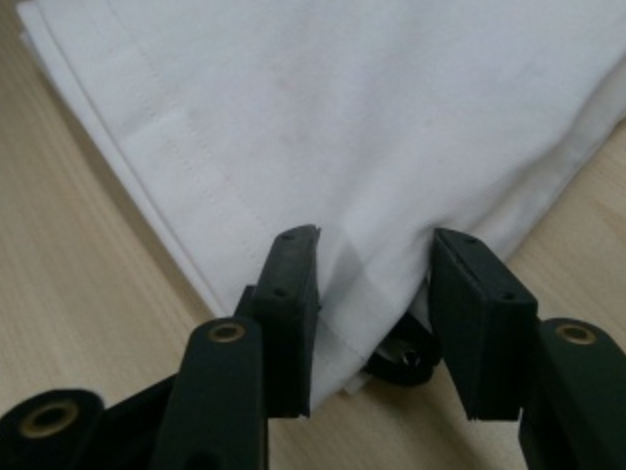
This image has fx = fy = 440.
What's the distance between the point at x=517, y=135 and the point at x=37, y=119? Report lengths in centimetres. No need to be exact. Spell it out.
=> Seventeen centimetres.
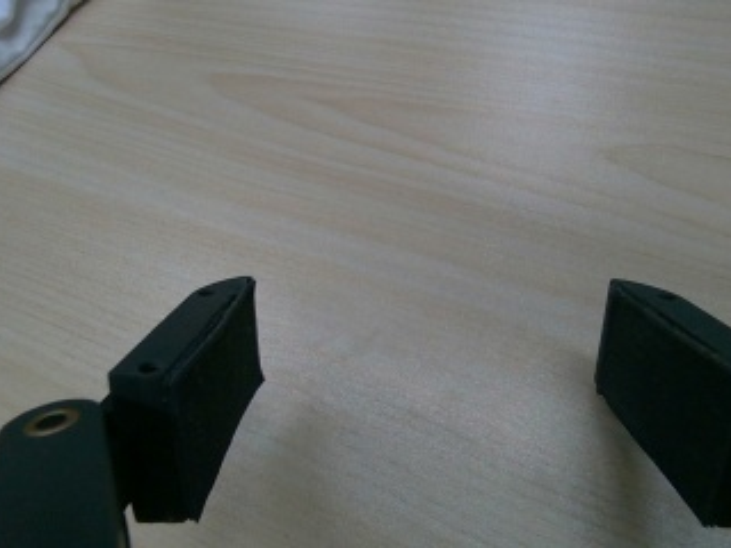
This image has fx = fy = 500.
What's the distance between the point at x=197, y=418 and the point at x=55, y=350? Report lengths in centimetres. No need to be exact. Spell it out.
=> Eight centimetres.
